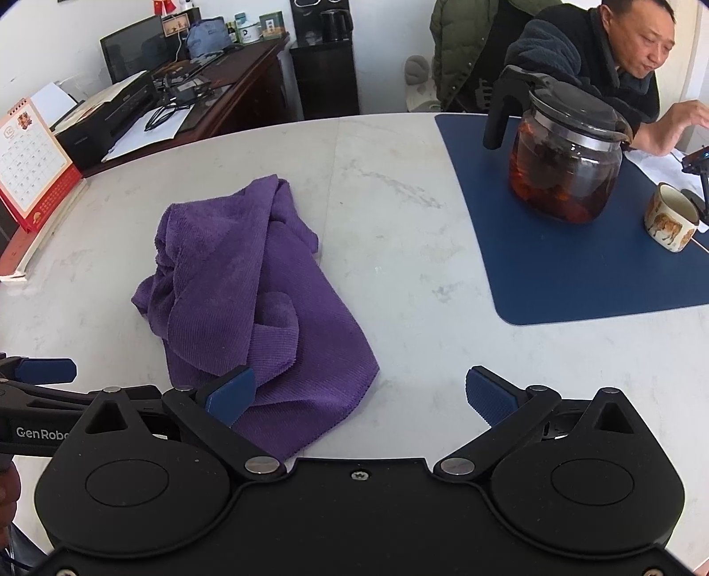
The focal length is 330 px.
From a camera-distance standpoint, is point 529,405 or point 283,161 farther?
point 283,161

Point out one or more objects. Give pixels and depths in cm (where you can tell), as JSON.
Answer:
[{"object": "blue mat", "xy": [554, 275], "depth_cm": 28.4}, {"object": "seated person", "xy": [590, 58], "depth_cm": 47.3}, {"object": "patterned cup", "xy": [671, 219]}]

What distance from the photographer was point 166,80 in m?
0.955

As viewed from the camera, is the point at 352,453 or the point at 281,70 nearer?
the point at 352,453

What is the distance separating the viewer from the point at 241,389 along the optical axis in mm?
113

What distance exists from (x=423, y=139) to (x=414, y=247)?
8.63 inches

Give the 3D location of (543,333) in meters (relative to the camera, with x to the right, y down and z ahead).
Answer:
(0.158, 0.036, 0.251)

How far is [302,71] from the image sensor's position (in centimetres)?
139.3

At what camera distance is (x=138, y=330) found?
11.49 inches

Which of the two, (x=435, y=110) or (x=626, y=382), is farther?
(x=435, y=110)

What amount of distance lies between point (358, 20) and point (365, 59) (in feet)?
0.808

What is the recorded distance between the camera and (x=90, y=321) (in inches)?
12.06

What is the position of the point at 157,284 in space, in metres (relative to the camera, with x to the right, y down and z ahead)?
(-0.205, -0.008, 0.292)

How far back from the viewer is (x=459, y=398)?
230mm

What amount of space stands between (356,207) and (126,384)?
0.309 meters

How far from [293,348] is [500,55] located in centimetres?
125.2

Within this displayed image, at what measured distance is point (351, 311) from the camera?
28.4 centimetres

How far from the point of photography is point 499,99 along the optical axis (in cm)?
32.2
